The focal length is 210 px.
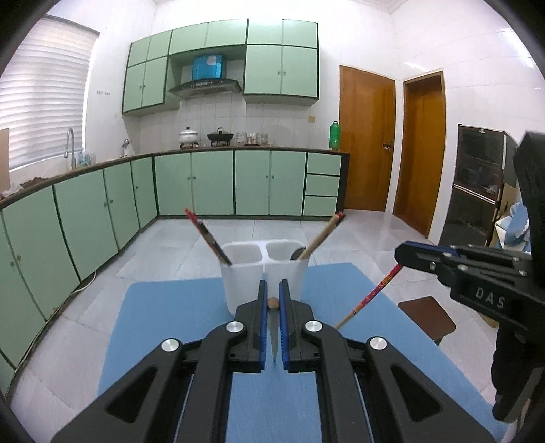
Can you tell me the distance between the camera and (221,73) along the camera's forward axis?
1.839 m

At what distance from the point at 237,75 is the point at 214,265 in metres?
2.270

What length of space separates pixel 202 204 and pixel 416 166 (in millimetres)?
2779

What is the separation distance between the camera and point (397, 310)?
0.369 m

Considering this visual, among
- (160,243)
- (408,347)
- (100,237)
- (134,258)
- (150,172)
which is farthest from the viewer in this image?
(150,172)

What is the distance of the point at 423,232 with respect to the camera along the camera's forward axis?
2027 mm

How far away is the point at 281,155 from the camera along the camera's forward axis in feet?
6.545

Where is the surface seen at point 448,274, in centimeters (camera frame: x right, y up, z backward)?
(10.7, -2.6, -9.1)

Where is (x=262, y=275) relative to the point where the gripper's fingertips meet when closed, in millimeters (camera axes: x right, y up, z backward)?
(-16, -36, -202)

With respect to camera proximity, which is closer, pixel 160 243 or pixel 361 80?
pixel 160 243

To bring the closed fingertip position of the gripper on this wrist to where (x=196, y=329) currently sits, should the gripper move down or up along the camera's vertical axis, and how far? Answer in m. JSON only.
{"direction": "down", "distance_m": 0.140}

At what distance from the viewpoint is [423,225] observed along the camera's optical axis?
2113 mm

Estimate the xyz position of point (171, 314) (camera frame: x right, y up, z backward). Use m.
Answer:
(-0.195, -0.162, -0.351)

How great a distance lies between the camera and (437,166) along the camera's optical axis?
1.783 metres

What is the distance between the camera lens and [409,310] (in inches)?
27.27

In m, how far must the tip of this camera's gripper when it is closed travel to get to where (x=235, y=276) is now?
0.202

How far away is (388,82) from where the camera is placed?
2025 millimetres

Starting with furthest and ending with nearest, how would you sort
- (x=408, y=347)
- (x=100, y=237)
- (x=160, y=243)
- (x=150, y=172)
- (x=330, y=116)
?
(x=330, y=116)
(x=150, y=172)
(x=160, y=243)
(x=100, y=237)
(x=408, y=347)

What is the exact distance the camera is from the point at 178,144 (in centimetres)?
238.0

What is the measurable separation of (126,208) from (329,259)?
1.796m

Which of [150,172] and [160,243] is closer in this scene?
[160,243]

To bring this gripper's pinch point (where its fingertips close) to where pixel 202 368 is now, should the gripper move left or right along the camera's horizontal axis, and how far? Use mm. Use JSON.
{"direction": "left", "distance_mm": 22}

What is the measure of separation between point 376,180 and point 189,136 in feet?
8.191

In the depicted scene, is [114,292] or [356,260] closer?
[114,292]

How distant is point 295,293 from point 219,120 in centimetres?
253.5

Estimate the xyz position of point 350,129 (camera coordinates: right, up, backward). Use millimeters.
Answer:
(1024, 1321, -2350)

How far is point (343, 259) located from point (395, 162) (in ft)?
6.346
